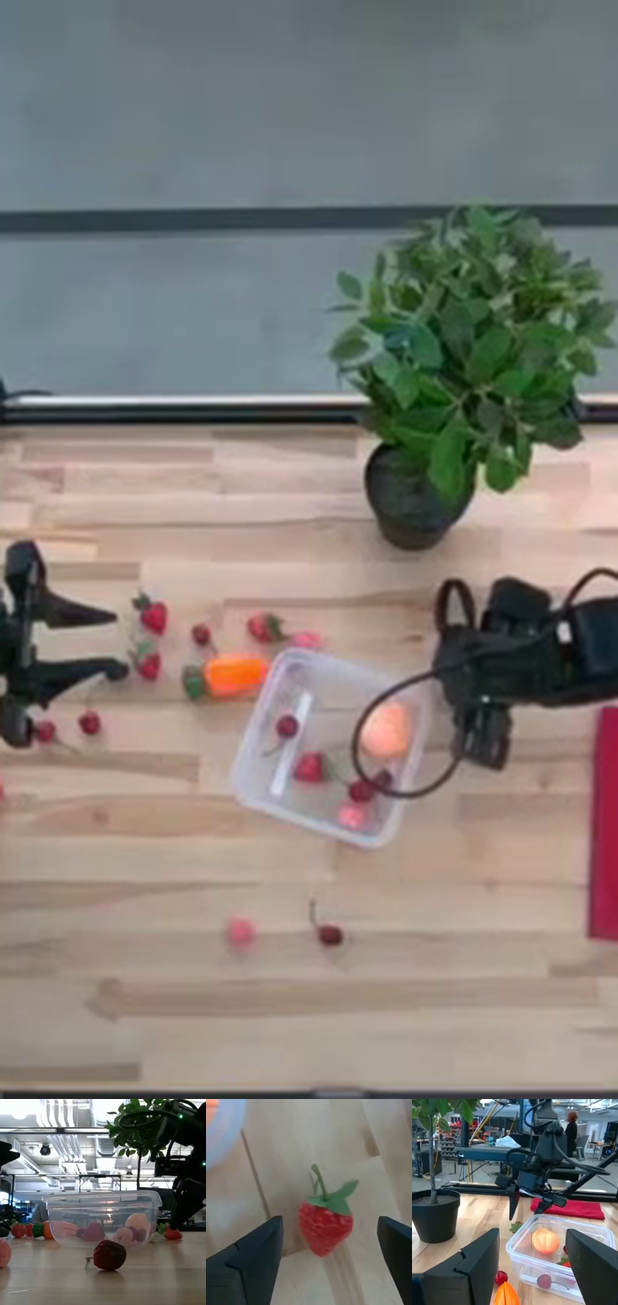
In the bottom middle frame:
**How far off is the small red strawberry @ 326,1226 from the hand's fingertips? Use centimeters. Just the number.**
0.6

